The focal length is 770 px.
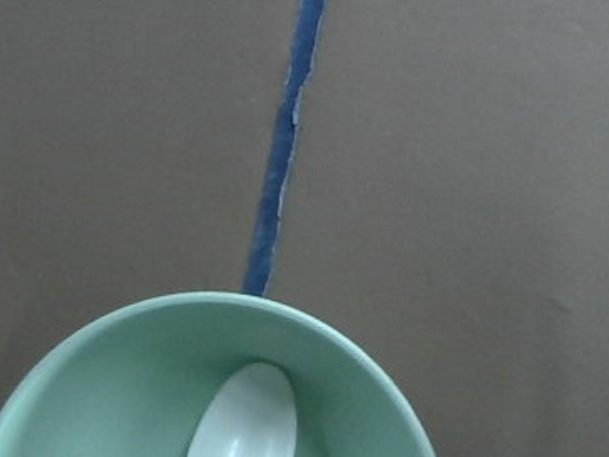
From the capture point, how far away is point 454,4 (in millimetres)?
286

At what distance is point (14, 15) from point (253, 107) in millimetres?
102

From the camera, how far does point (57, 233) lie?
0.951 feet

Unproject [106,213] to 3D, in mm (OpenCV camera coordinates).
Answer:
(-74, -6, 289)

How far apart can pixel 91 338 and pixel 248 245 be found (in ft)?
0.243

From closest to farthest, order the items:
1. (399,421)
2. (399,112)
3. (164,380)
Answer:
1. (399,421)
2. (164,380)
3. (399,112)

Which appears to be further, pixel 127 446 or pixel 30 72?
pixel 30 72

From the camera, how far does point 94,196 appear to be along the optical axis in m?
0.290

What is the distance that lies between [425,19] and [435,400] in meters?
0.139

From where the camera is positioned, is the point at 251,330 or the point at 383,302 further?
the point at 383,302

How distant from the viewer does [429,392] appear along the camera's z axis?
27.5cm

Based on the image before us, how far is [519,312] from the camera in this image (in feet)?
0.903

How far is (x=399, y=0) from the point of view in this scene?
28.7cm

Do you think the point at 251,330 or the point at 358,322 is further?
the point at 358,322

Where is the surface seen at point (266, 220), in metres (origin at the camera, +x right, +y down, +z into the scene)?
(-0.014, -0.003, 0.285)

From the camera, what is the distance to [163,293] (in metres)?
0.285

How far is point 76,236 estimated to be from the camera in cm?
28.9

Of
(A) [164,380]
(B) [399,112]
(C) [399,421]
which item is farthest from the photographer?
(B) [399,112]

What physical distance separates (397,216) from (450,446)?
0.082 m

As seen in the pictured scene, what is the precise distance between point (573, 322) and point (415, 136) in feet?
0.282

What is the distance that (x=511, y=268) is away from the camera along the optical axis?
277 mm

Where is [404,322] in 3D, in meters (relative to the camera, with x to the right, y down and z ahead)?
(0.035, 0.033, 0.278)

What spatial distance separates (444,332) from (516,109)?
0.280 ft
